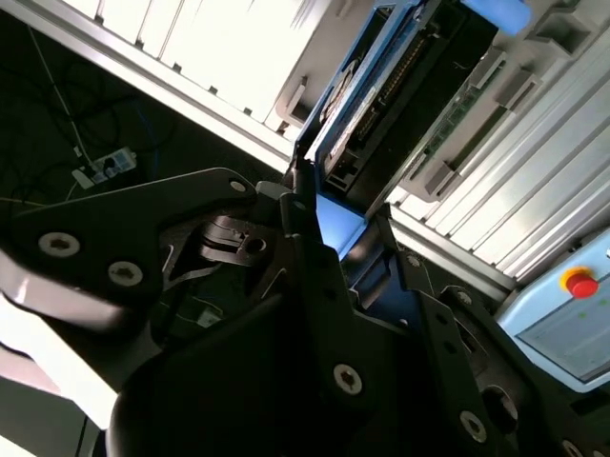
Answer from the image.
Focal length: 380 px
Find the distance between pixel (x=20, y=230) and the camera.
0.065 meters.
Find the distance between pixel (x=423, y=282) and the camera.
0.113 meters.
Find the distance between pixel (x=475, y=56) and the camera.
0.118 meters.
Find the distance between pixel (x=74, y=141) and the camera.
1.244 meters.
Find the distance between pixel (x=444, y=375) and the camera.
0.077 meters.
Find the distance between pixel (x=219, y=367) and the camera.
0.065 meters.
